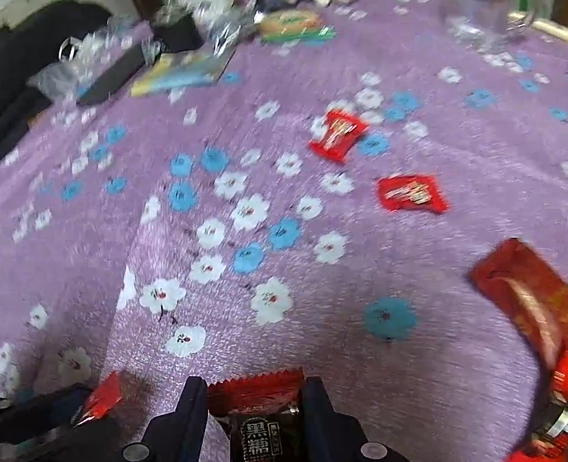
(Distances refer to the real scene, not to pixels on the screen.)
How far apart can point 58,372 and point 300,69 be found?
1.079ft

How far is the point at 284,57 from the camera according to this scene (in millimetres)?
341

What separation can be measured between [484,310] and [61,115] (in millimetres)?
498

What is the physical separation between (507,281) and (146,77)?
41.3cm

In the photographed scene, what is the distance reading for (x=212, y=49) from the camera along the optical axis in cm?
38.4

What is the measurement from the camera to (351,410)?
0.146 m

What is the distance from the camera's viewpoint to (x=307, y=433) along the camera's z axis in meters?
0.095

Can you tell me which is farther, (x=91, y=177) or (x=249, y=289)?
(x=91, y=177)

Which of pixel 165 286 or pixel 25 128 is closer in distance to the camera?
pixel 165 286

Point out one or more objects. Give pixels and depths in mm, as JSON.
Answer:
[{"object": "large dark-red packet", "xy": [532, 298], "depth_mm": 140}]

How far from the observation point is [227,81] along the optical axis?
0.326 m

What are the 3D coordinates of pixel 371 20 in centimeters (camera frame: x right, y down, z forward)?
(11.6, -27.7, 38.2)

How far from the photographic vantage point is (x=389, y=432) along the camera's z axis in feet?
0.449

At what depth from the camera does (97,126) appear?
0.335m

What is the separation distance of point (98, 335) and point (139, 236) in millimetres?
68

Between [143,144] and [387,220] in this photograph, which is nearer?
[387,220]

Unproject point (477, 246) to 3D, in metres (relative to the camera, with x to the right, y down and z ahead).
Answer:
(0.117, 0.004, 0.186)

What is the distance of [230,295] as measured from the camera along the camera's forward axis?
0.627 ft
